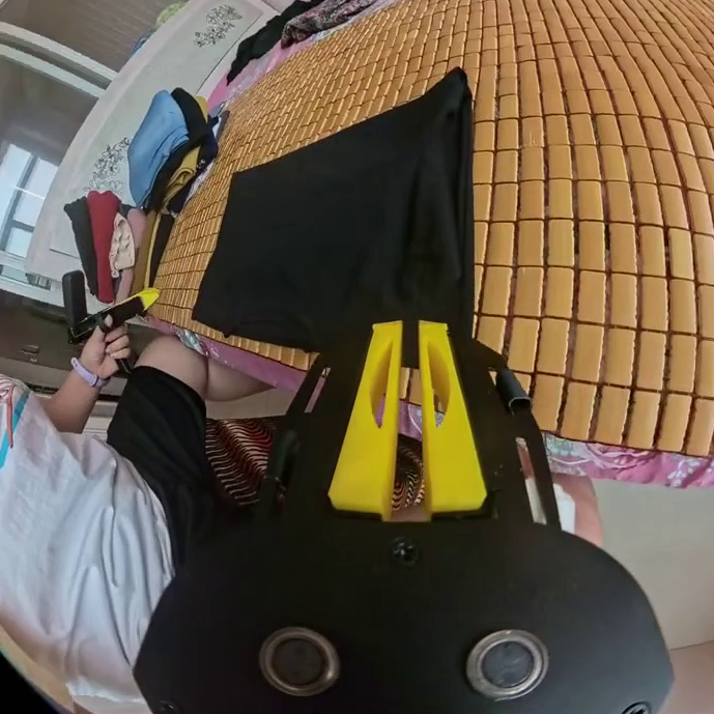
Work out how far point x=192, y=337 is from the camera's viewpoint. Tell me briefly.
Somewhere near 50.5 centimetres.
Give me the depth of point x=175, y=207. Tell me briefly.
That's 68.2 centimetres.
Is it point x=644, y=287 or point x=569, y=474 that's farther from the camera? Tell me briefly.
I'd go with point x=569, y=474.
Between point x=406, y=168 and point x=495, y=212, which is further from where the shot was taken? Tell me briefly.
I think point x=406, y=168.
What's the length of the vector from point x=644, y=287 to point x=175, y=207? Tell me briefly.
The distance is about 98.1 centimetres.
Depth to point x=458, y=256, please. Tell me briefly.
Depth: 20.0 centimetres.
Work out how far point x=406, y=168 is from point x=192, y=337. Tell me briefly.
Just about 46.8 centimetres.
